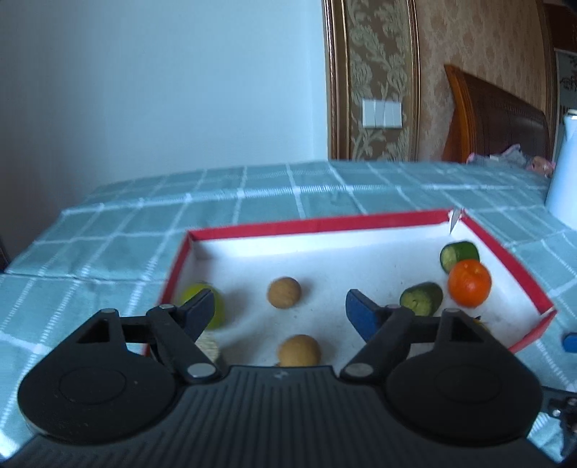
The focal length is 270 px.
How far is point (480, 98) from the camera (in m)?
0.88
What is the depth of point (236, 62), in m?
0.66
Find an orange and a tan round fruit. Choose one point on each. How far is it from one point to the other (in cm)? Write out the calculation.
Orange: at (469, 278), depth ≈ 18.0 cm
Tan round fruit: at (283, 295), depth ≈ 19.8 cm
Offset in the image plane ≈ 15.5 cm
Depth offset = 19.8 - 18.0 = 1.8 cm
Straight-line distance = √(offset in the image plane² + depth offset²) = √(15.5² + 1.8²) = 15.6 cm
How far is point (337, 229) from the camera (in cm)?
27.5
